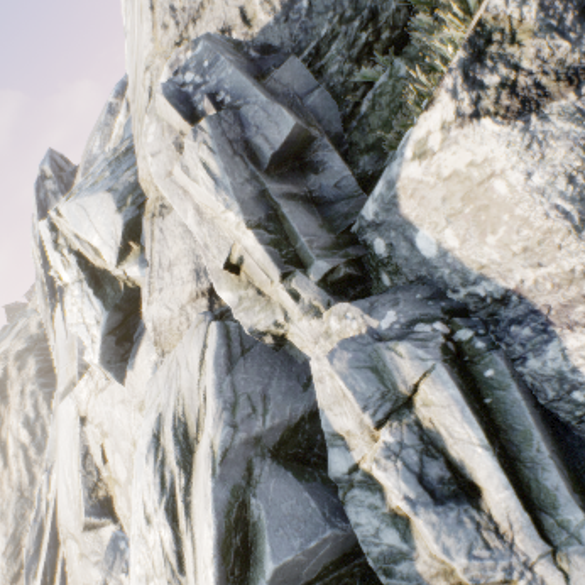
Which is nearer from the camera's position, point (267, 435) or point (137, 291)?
point (267, 435)

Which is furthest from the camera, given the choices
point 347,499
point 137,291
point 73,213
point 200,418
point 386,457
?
point 73,213

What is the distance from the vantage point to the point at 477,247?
525 centimetres

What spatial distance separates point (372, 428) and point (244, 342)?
2.97m

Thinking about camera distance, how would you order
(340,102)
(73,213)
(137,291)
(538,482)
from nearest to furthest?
(538,482) < (340,102) < (137,291) < (73,213)

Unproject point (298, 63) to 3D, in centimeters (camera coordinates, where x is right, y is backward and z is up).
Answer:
(2, -709, 283)

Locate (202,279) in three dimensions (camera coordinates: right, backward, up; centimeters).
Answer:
(-155, -899, 19)

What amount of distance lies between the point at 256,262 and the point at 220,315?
2.47 m

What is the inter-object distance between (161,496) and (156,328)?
3496mm

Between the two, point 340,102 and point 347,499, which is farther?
point 340,102

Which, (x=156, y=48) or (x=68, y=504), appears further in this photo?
(x=68, y=504)

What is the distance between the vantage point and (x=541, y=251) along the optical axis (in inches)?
188

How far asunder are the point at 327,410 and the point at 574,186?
313cm

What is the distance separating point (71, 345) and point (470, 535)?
1544 centimetres

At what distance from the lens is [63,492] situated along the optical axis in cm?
1611

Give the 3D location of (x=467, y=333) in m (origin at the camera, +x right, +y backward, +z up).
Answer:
(1.61, -5.33, -0.42)

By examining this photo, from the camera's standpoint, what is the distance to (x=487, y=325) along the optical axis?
17.5ft

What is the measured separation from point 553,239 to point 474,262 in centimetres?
78

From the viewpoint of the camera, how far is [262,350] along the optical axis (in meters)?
7.60

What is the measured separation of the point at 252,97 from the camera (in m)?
6.57

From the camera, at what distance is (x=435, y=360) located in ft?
16.5

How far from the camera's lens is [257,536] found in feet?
19.4

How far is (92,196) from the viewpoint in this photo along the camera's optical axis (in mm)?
11983
